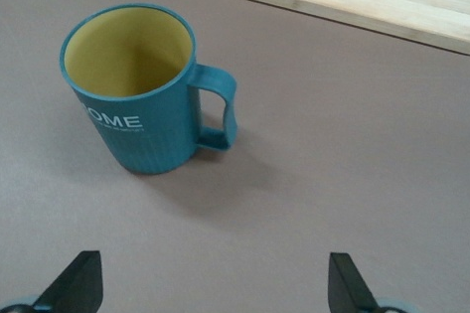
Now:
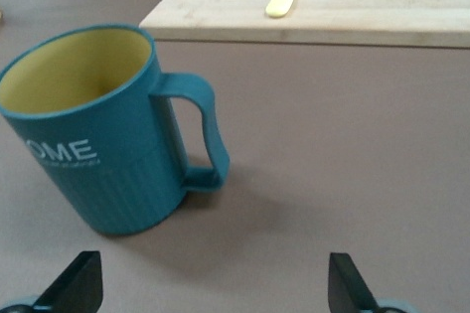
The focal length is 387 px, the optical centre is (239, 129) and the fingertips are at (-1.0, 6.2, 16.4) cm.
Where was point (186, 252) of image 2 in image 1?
[194, 195]
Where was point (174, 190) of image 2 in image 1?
[190, 147]
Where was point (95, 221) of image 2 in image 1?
[128, 163]
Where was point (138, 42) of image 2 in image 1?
[180, 30]
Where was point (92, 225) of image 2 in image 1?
[123, 163]
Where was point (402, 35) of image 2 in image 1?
[399, 28]
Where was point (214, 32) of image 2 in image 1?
out of view
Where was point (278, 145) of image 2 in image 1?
[276, 115]
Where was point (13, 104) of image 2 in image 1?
[77, 75]
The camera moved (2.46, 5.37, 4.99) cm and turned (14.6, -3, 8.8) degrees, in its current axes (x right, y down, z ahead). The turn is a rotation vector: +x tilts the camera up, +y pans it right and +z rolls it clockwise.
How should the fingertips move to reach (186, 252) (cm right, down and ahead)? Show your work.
Match in image 1: (194, 195)
Lens distortion: small
Corrected for the turn = (194, 195) rotated by (-14.6, 3, -8.8) degrees = (231, 308)
Shift in y = 308 - 252 = 56 px
Pixels from centre = 308 - 129 = 179 px
Depth = (focal length × move down - pixels from centre × move ahead) / shift = (387 × 5.37 - 179 × 4.99) / 56 = (2078.19 - 893.21) / 56 = 1184.98 / 56 = 21.2 cm
Right of the camera = (x - centre x) × depth / focal length = (186 - 239) × 21.2 / 387 = -2.9 cm
Down from the camera = (y - centre y) × depth / focal length = (252 - 129) × 21.2 / 387 = 6.7 cm
From the fingertips = (right, down, depth) - fingertips = (-2.9, 6.7, 21.2) - (-1.0, 6.2, 16.4) = (-1.9, 0.5, 4.8) cm
Would closing now pinch that exact spot? no
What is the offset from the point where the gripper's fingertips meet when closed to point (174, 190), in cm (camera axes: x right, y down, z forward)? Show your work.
Match in image 1: (190, 147)
Lens distortion: small
Corrected for the turn = (190, 147) rotated by (-14.6, 3, -8.8) degrees = (220, 255)
Shift in y = 255 - 190 = 65 px
Pixels from centre = 255 - 129 = 126 px
Depth = (focal length × move down - pixels from centre × move ahead) / shift = (387 × 5.37 - 126 × 4.99) / 65 = (2078.19 - 628.74) / 65 = 1449.45 / 65 = 22.3 cm
Right of the camera = (x - centre x) × depth / focal length = (174 - 239) × 22.3 / 387 = -3.7 cm
Down from the camera = (y - centre y) × depth / focal length = (190 - 129) × 22.3 / 387 = 3.5 cm
From the fingertips = (right, down, depth) - fingertips = (-3.7, 3.5, 22.3) - (-1.0, 6.2, 16.4) = (-2.7, -2.7, 5.9) cm
Would closing now pinch that exact spot? no
